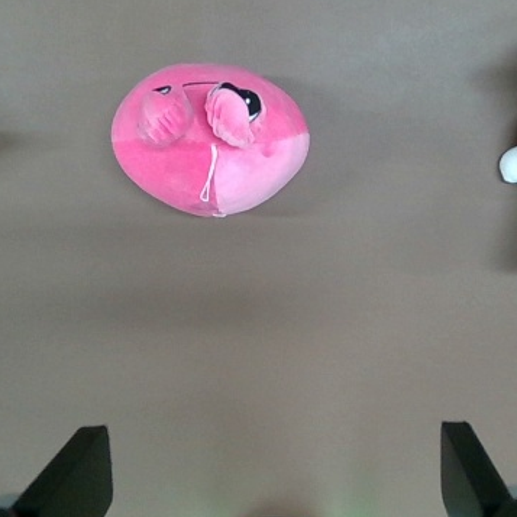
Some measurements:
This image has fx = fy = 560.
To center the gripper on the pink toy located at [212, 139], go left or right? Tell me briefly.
Confirmed: left.
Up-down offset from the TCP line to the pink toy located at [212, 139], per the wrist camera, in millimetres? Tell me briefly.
Nudge it 99 mm up.
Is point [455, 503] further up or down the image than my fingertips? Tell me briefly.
Point [455, 503] is further down in the image.
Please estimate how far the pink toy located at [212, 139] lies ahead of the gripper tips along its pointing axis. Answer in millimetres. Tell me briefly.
Estimated 328 mm.
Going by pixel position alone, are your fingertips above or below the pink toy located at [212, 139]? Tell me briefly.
In the photo, the fingertips are below the pink toy located at [212, 139].
